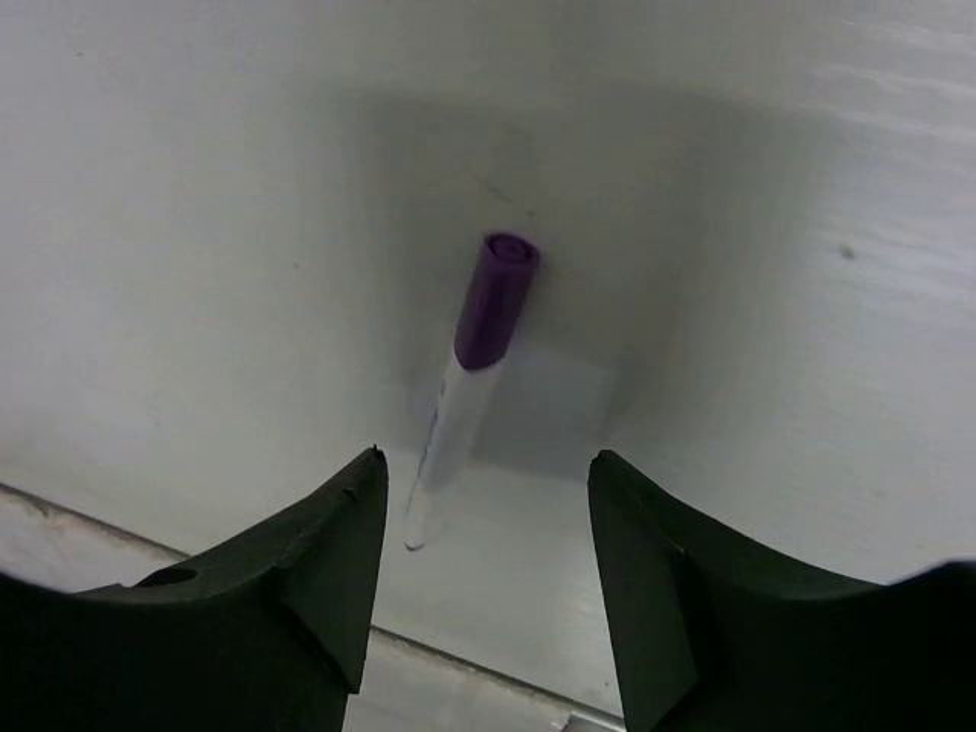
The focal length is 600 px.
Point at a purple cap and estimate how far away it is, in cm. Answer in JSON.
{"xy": [507, 267], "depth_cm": 11.6}
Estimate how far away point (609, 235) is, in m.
0.113
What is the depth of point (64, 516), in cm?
30.4
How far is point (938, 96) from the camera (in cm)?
8.4
